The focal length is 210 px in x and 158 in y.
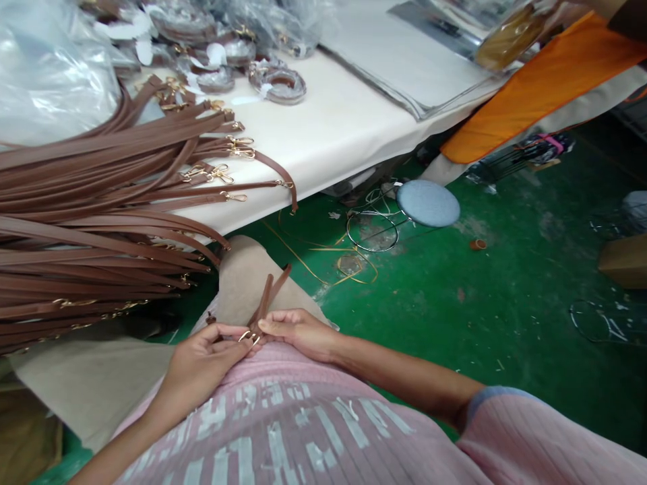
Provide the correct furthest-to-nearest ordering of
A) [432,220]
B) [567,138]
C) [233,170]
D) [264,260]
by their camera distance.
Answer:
[567,138] → [432,220] → [264,260] → [233,170]

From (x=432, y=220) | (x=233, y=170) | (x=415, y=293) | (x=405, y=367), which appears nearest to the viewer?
(x=405, y=367)

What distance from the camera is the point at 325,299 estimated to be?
1.064 meters

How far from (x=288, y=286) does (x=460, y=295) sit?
53.12 inches

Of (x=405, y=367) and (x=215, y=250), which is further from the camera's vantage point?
(x=215, y=250)

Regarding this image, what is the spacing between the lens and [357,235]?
124.1cm

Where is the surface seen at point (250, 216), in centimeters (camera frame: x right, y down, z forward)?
(-14.9, -6.9, 41.6)

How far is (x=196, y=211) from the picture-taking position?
0.296m

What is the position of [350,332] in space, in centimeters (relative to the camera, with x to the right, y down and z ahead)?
(12.7, 57.8, 104.1)

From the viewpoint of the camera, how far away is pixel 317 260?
1.105 metres

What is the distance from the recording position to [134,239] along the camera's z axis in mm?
258

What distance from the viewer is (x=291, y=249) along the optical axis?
107.9 cm

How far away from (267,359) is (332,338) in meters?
0.095

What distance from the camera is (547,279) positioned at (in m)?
1.832

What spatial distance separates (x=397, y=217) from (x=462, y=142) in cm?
60.5

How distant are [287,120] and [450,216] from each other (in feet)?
2.573

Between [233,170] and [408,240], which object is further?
[408,240]

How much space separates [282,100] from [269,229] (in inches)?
30.38

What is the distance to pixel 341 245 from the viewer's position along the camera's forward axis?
1.192m

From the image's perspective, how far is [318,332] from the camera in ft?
0.947

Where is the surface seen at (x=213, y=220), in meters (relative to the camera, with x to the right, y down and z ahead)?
(-0.188, -0.050, 0.347)

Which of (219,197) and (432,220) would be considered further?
(432,220)

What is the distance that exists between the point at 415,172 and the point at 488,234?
32.81 inches
